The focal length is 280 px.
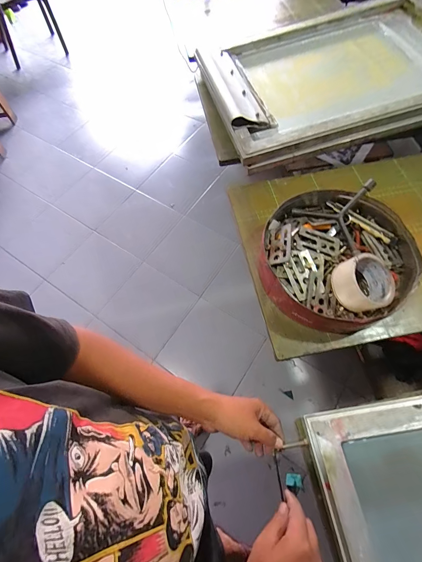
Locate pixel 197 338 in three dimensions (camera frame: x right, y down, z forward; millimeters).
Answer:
(-75, 305, 1513)

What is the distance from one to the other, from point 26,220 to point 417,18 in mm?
2032

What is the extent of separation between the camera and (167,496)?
0.303 m

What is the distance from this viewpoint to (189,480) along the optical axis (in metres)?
0.368

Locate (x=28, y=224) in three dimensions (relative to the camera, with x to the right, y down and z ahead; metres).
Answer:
(-1.151, -0.357, 1.754)

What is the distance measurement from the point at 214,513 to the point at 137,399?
102.8cm

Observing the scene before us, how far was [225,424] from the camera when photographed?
1.316 feet

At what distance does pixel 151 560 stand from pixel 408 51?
3.712ft

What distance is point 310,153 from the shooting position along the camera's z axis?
2.139 feet

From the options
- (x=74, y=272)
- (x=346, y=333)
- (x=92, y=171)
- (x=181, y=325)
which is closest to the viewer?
(x=346, y=333)

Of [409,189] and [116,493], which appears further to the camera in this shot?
[409,189]

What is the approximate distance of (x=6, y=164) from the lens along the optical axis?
2.017 meters

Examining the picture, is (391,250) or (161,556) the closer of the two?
(161,556)

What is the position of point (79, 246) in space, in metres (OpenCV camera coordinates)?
(-0.805, -0.212, 1.719)

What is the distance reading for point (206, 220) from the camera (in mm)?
1708

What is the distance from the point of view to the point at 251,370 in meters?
1.384

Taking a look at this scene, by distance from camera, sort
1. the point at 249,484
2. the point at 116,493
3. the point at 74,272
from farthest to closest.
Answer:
the point at 74,272 → the point at 249,484 → the point at 116,493

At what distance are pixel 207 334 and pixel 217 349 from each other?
94 millimetres

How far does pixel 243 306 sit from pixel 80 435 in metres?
1.237

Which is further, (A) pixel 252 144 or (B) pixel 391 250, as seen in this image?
(A) pixel 252 144

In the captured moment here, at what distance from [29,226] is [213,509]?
5.915ft

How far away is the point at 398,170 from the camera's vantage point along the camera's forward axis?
2.123 ft

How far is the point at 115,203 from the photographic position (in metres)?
1.801
